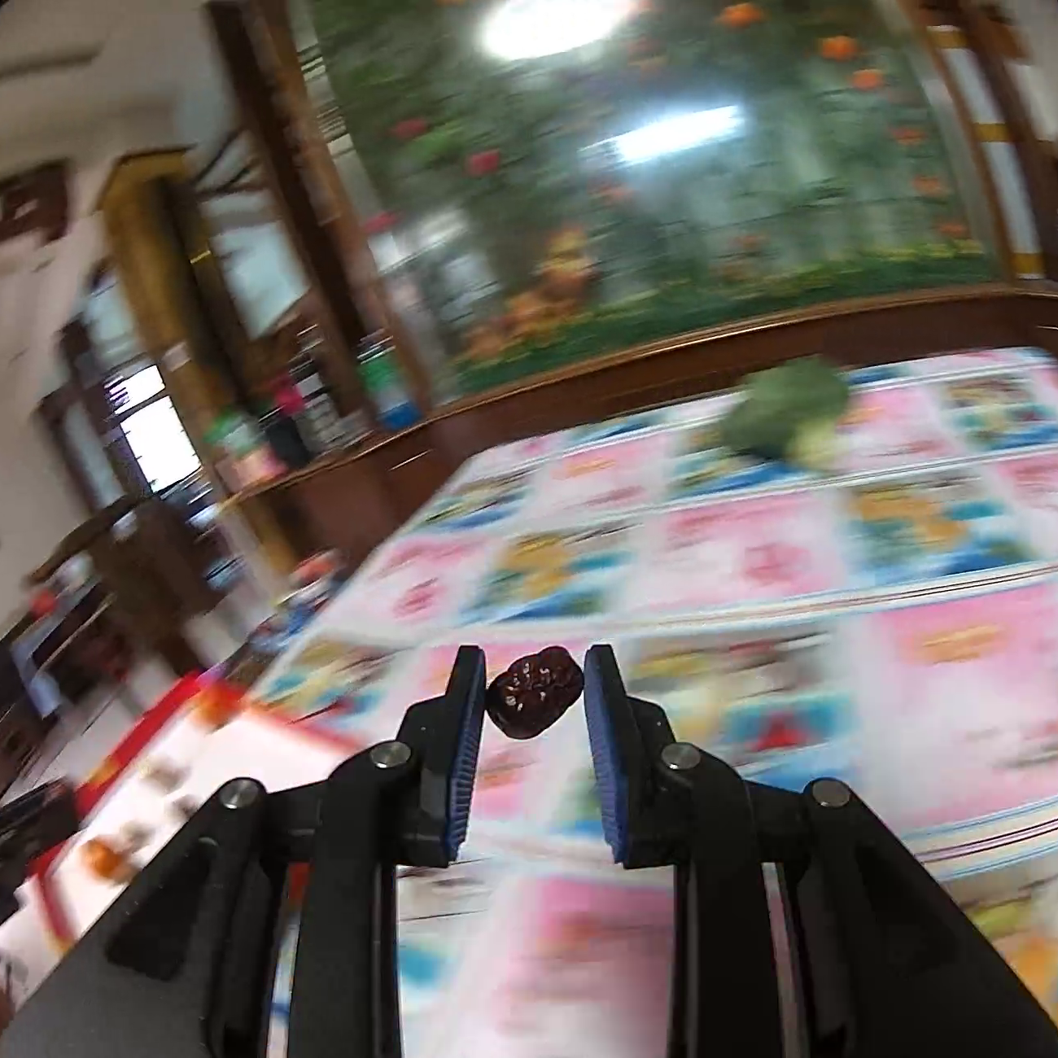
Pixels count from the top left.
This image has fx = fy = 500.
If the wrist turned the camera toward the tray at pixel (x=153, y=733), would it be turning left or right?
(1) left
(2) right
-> (1) left
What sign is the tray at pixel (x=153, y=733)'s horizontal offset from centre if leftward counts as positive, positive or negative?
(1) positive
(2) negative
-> (1) positive
